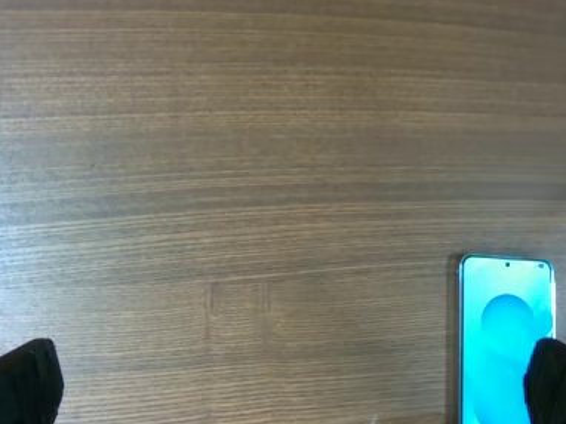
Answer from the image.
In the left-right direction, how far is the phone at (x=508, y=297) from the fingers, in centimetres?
15 cm right
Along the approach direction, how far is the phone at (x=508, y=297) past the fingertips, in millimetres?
approximately 197 mm
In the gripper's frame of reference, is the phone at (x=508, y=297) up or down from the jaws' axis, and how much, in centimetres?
14 cm down
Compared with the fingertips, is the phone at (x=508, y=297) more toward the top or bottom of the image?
top
